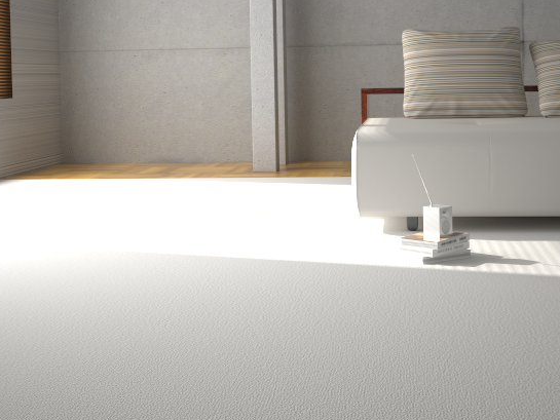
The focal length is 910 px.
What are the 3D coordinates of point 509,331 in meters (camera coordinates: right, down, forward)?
(0.71, 0.38, 2.86)

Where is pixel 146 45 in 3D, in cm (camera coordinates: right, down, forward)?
(-129, -158, 870)

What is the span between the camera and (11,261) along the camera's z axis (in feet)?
13.7

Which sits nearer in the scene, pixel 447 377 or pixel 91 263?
pixel 447 377

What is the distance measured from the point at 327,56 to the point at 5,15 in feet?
9.68

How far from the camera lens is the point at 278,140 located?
25.9 feet

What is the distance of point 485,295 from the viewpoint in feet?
10.9

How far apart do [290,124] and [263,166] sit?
39.5 inches

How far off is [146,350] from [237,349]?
10.7 inches

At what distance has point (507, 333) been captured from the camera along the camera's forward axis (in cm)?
284

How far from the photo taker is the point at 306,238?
4.55m

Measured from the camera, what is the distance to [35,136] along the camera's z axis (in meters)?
8.33

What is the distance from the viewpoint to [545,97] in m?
5.59

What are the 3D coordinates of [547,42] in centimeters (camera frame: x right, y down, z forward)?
(178, -111, 589)

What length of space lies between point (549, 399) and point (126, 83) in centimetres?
706

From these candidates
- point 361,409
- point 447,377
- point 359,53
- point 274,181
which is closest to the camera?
point 361,409

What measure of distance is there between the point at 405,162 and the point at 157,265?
53.7 inches

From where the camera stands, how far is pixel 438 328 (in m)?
2.92

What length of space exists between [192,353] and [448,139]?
2.23 metres

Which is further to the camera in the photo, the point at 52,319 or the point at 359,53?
the point at 359,53

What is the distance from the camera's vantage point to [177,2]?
28.2ft

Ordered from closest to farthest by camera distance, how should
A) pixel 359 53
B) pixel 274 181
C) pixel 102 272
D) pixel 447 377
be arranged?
pixel 447 377
pixel 102 272
pixel 274 181
pixel 359 53

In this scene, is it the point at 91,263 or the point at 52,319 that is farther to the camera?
the point at 91,263
